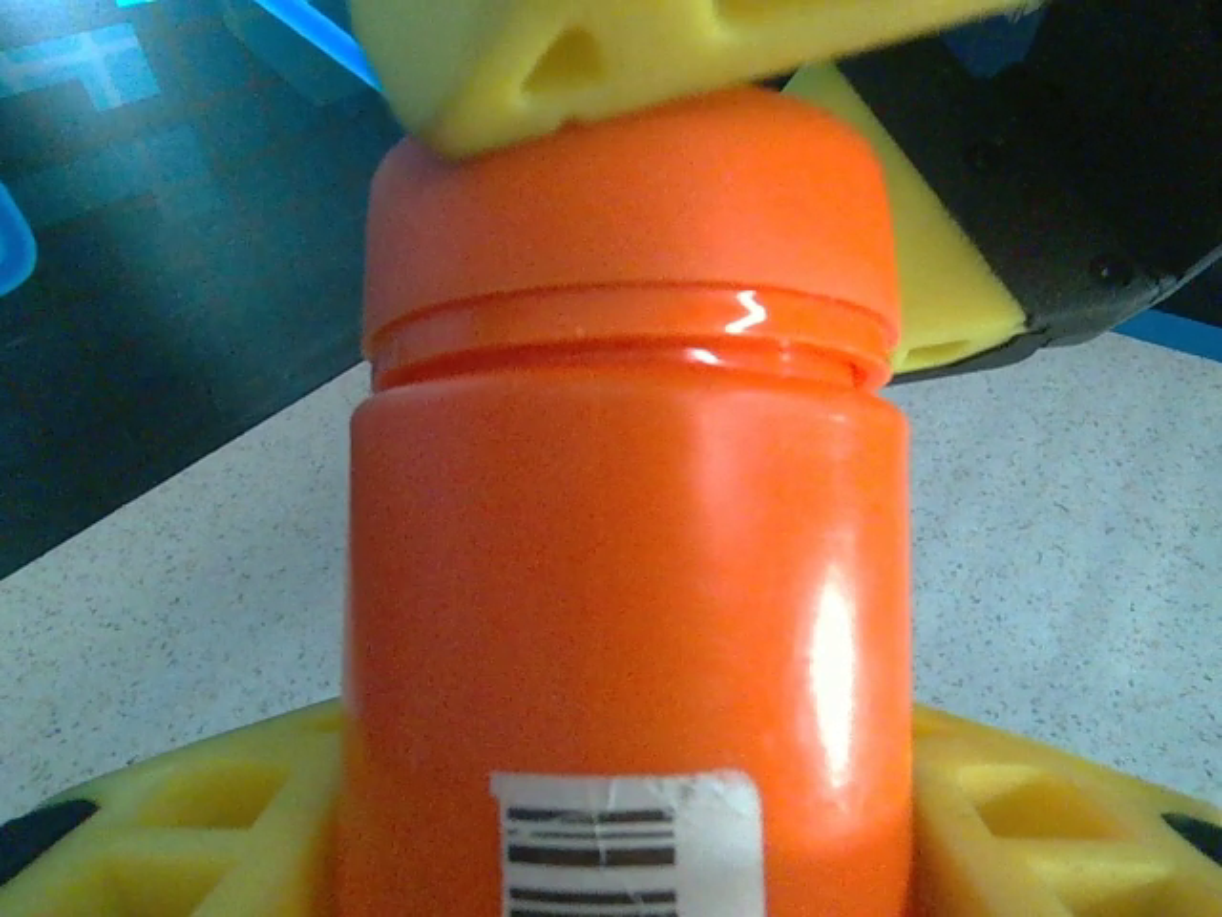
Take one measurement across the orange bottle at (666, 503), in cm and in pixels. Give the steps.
Real span ~ 4.5 cm
Endpoints: (352, 503), (905, 503)
Span in the image = 905 - 352 = 553 px
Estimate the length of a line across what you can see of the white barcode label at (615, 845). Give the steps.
Real span ~ 1.8 cm
Endpoints: (503, 846), (761, 844)
Span in the image = sqrt((761 - 503)**2 + (846 - 844)**2) = 258 px
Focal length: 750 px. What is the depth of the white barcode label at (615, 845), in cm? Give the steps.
Depth = focal length * real span / span in the image = 750 * 1.8 / 258 = 5.2 cm
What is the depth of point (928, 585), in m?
0.382
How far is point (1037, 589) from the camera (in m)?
0.376
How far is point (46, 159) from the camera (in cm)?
36.5
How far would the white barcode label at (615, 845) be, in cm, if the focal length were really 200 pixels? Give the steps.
Depth = focal length * real span / span in the image = 200 * 1.8 / 258 = 1.4 cm
